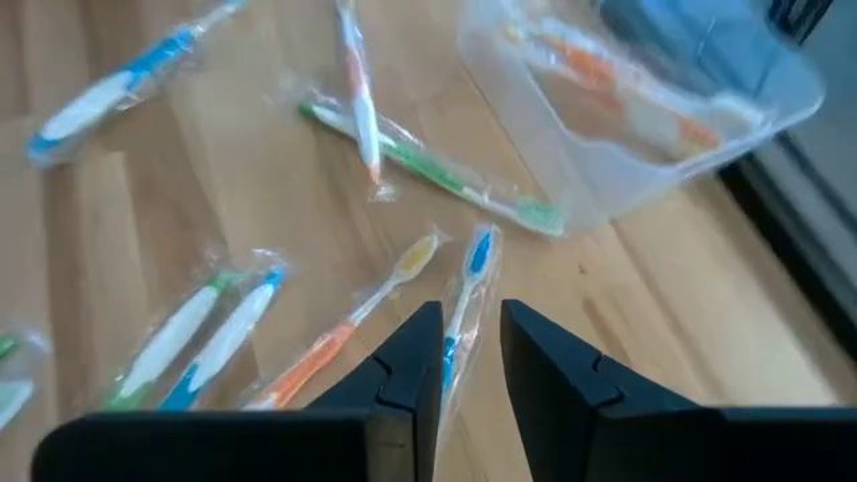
If we keep only the pixel columns to the right of the green-bristled toothbrush @ 537,216's center, is the pale-headed toothbrush @ 174,335's center kept?

No

From the camera's spot, on which side of the pale-headed toothbrush @ 174,335 should I tell someone to look for the blue toothbrush @ 477,261, left or right?

Right

